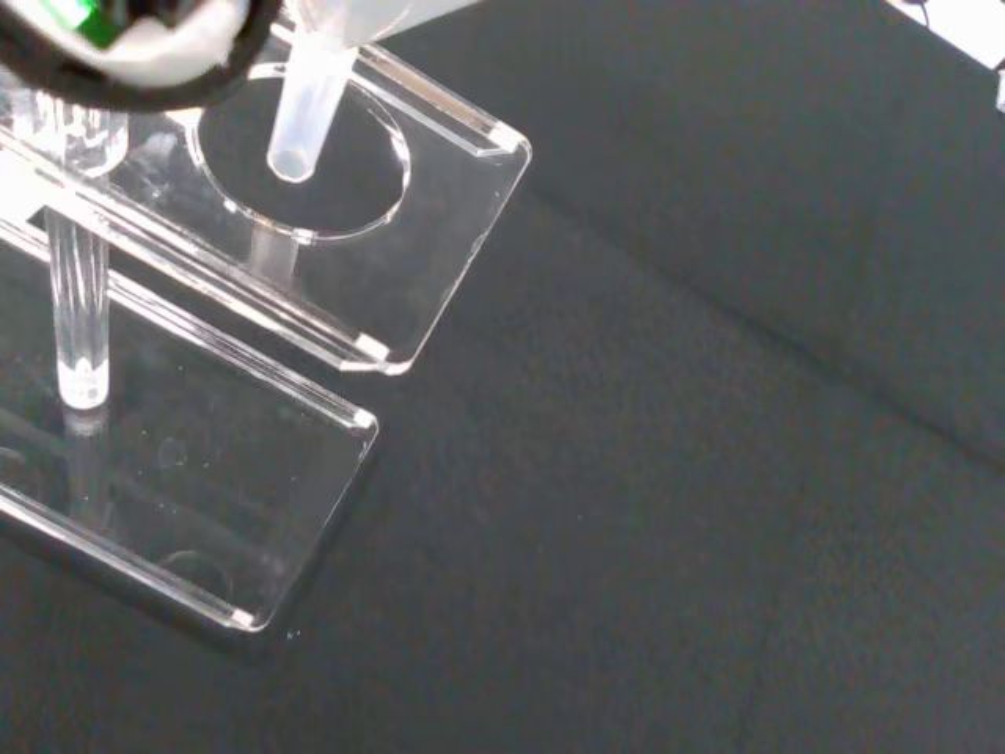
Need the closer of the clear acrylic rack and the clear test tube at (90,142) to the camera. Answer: the clear test tube
